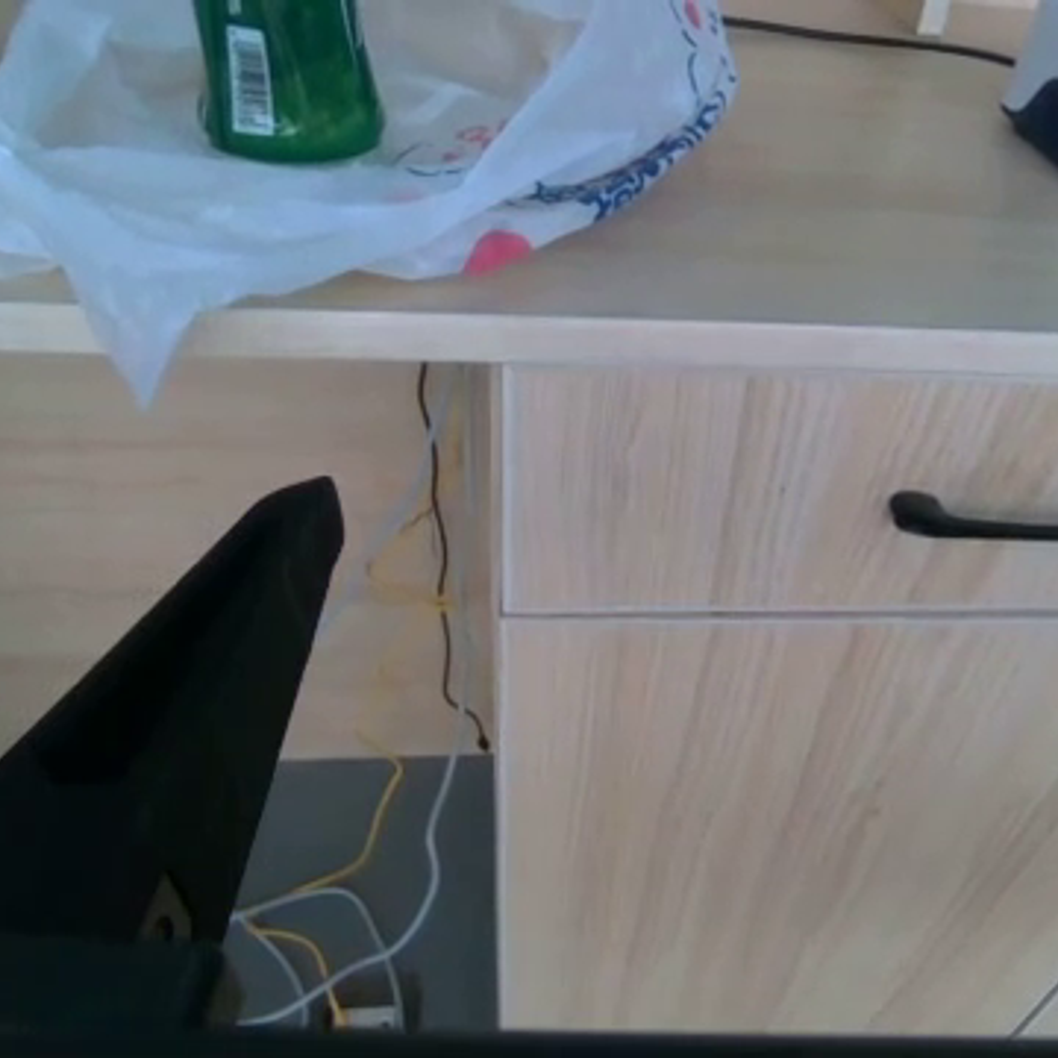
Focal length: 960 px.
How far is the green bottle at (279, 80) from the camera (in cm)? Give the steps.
True size ≈ 5.7 cm
Edge pixels: (210, 80), (374, 80)
Apparent size = 374 - 210 = 164 px
Depth = focal length × true size / apparent size = 960 × 5.7 / 164 = 33.4 cm
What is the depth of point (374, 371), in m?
0.828
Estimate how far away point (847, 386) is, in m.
0.352
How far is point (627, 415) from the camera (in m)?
0.351
